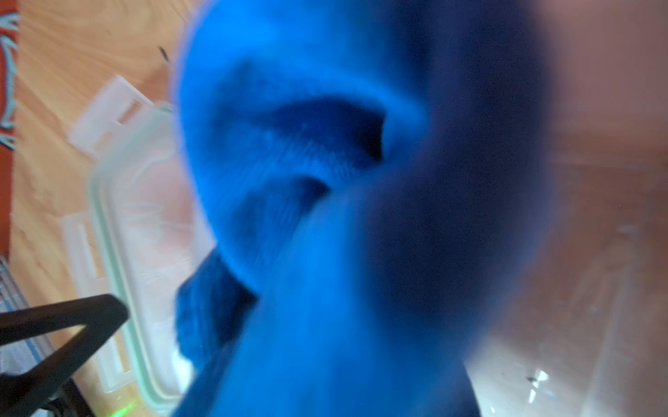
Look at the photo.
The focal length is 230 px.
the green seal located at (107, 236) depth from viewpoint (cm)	20.9
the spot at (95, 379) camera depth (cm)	25.2
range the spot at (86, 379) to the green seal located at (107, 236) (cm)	18.1
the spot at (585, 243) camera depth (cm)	7.8
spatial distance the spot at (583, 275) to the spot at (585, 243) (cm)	1.0
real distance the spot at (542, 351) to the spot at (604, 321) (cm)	2.1
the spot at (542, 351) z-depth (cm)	8.5
